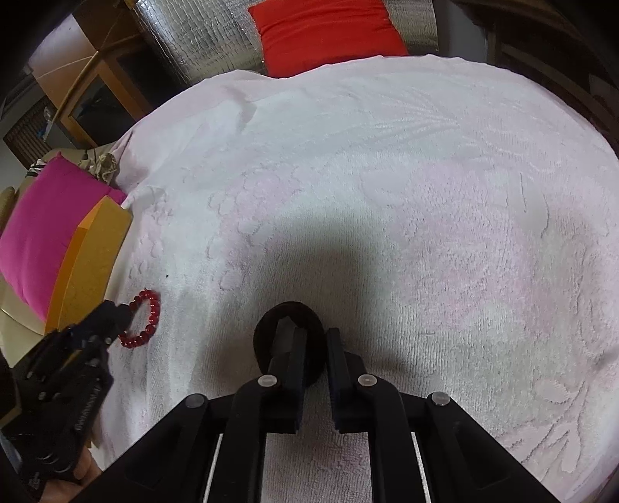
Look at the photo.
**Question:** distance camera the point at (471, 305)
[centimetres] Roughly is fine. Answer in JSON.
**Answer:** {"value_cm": 11}

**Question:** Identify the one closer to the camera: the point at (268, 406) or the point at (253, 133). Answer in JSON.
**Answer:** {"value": "point at (268, 406)"}

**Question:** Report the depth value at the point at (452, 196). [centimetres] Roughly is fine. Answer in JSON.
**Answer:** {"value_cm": 14}

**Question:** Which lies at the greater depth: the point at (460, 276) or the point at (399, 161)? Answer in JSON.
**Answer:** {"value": "point at (399, 161)"}

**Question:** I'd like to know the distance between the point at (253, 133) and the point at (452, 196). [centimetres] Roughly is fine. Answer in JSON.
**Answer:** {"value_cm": 25}

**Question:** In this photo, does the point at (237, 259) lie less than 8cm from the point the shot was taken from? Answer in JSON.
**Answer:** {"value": false}

